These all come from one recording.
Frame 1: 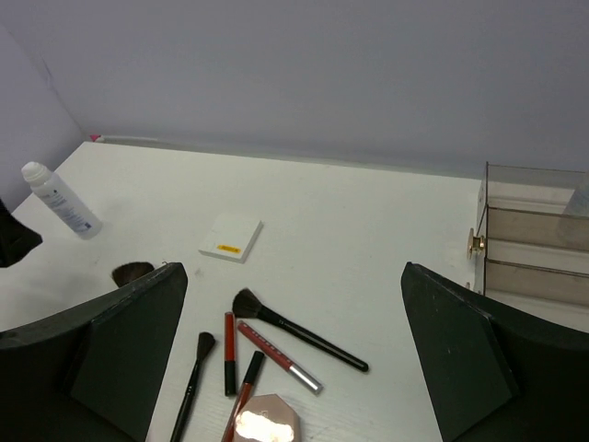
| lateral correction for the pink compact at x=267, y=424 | left |
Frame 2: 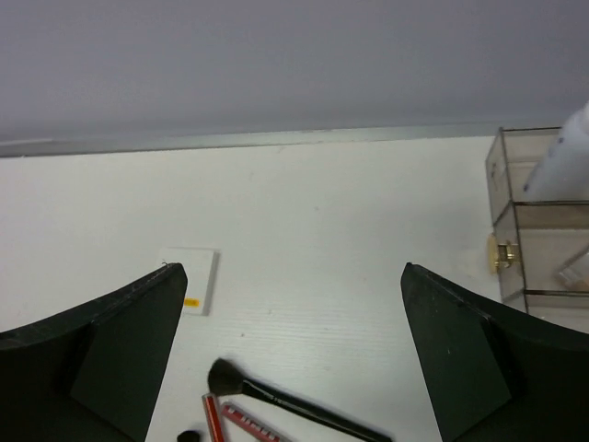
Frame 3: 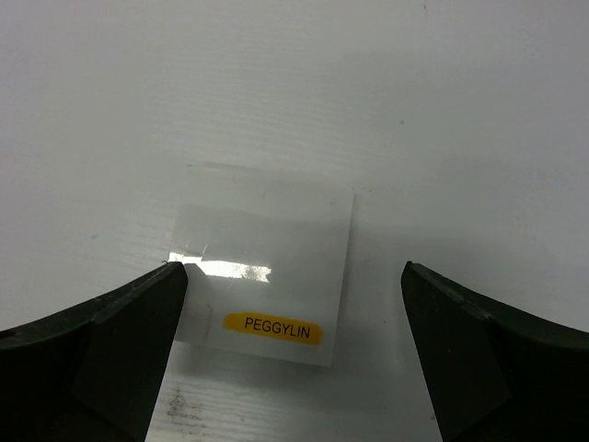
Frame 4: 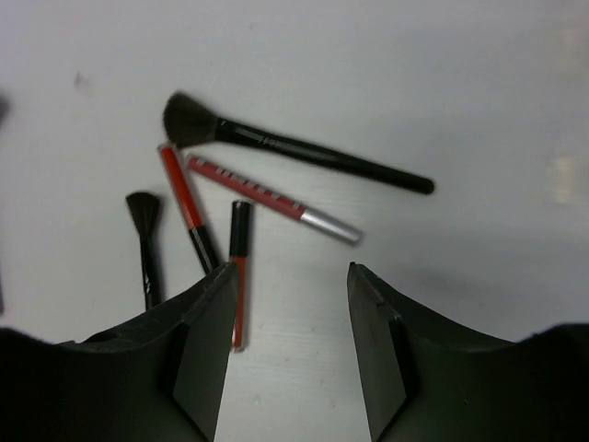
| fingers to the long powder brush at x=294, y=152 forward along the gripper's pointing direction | 11 centimetres |
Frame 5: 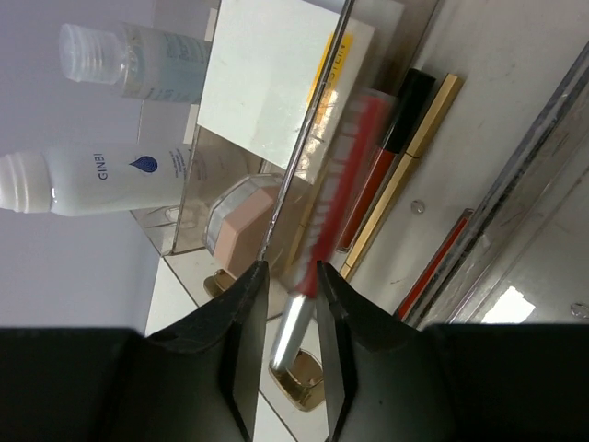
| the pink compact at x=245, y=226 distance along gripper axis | 4 centimetres |
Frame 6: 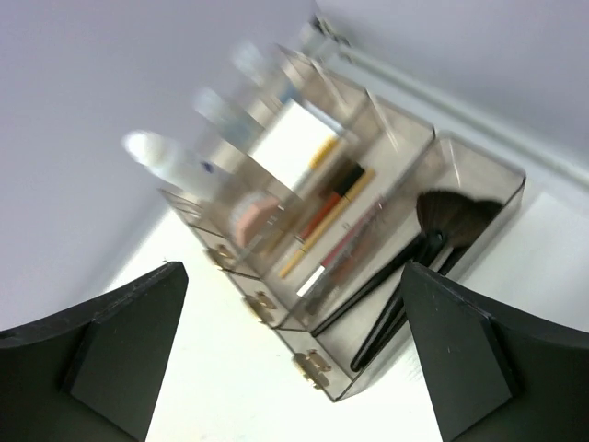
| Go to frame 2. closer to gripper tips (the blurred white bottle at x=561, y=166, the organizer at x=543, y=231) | the blurred white bottle |
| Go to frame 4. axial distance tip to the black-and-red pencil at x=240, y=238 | 7 centimetres |
